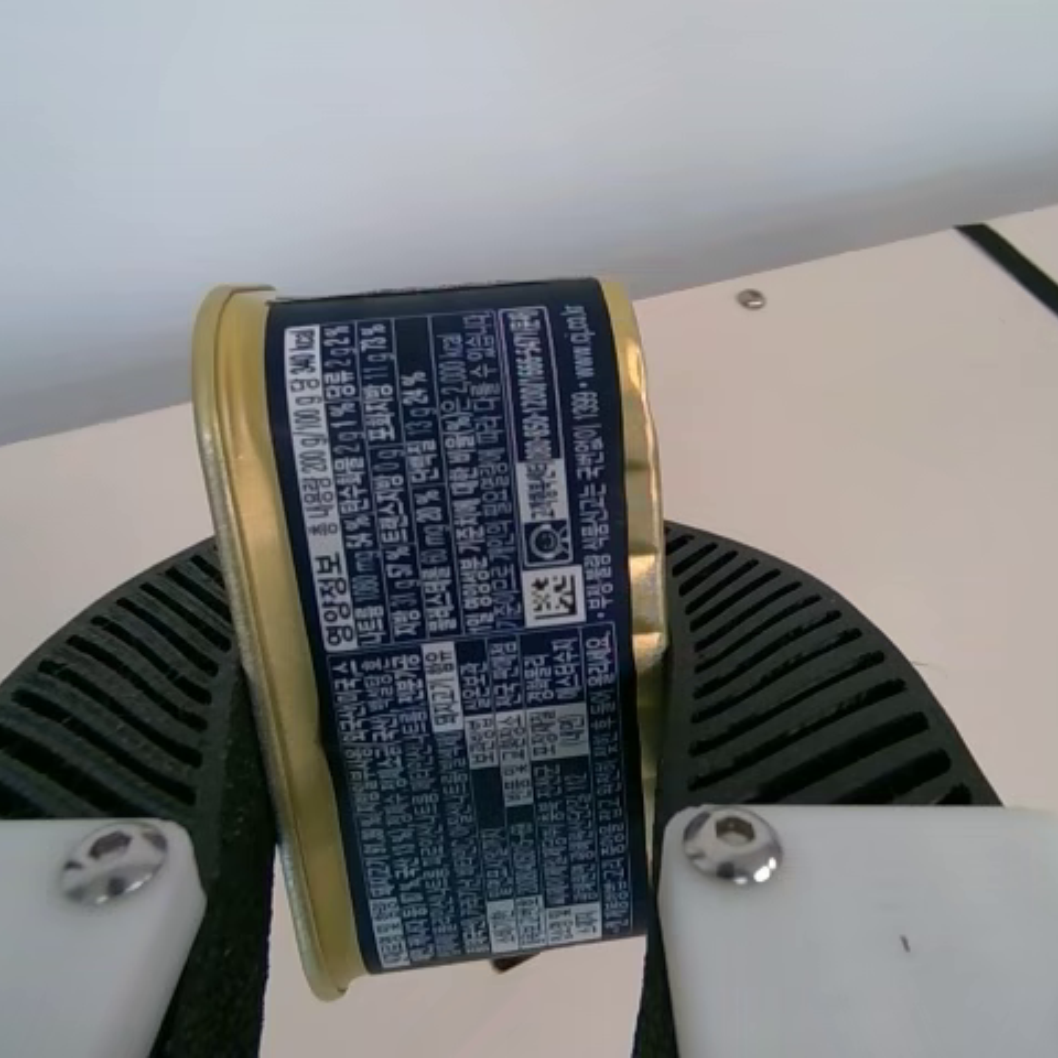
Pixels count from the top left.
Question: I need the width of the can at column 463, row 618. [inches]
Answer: I'd put it at 1.9 inches.

